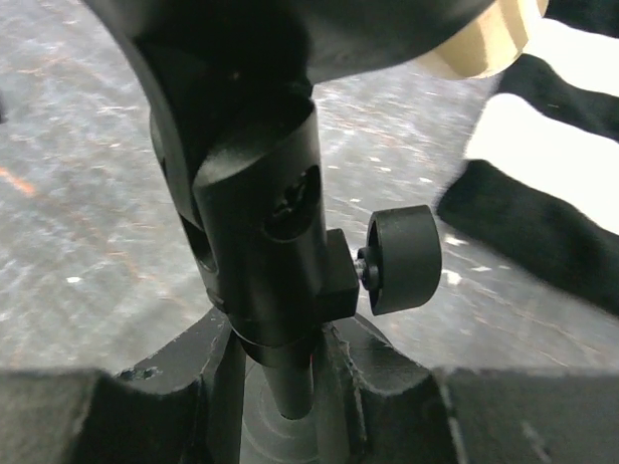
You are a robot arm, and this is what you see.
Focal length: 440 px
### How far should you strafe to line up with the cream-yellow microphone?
4.5 cm right.

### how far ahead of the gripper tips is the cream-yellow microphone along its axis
1.0 cm from the fingertips.

